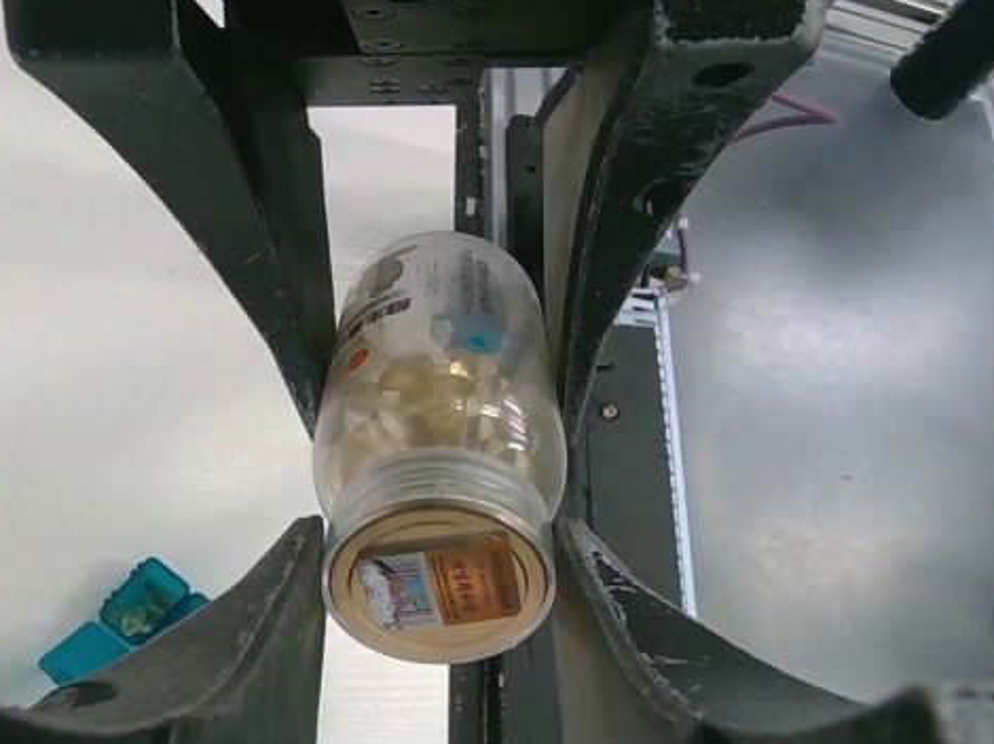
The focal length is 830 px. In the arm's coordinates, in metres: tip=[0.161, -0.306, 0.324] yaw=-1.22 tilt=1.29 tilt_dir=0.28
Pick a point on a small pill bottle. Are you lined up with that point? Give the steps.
Small pill bottle: at (438, 442)
Going straight down, the gripper lands at: (447, 537)
Gap right in the image: about -0.005 m
Gap up in the image: about 0.012 m
Image right, in the arm's axes = (cos(yaw), sin(yaw)) = (cos(-1.22), sin(-1.22)) = (0.344, -0.939)
Image up, in the arm's axes = (-sin(yaw), cos(yaw)) = (0.939, 0.344)
Move = gap right * image right + gap up * image up = -0.005 * (0.344, -0.939) + 0.012 * (0.939, 0.344) = (0.010, 0.009) m
Target = tip + move = (0.161, -0.306) + (0.010, 0.009) = (0.171, -0.297) m
Distance to move = sqrt(0.010^2 + 0.009^2) = 0.013 m
Lined up (within 0.02 m)? 0.013 < 0.02, so yes
